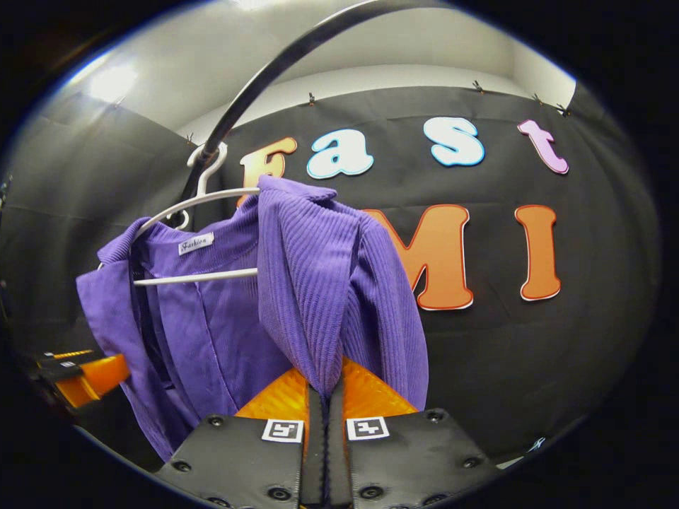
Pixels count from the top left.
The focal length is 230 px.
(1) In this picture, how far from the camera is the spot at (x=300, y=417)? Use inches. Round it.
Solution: The spot at (x=300, y=417) sits about 3 inches away.
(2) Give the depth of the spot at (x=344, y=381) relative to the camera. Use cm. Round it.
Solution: It's about 10 centimeters away.
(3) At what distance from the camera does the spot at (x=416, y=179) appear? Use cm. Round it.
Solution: It's about 63 centimeters away.
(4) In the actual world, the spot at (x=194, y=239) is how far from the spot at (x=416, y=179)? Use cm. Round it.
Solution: ~62 centimeters
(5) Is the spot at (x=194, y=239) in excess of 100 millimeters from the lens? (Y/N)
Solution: Y
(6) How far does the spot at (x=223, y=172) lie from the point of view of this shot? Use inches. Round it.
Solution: Around 37 inches.
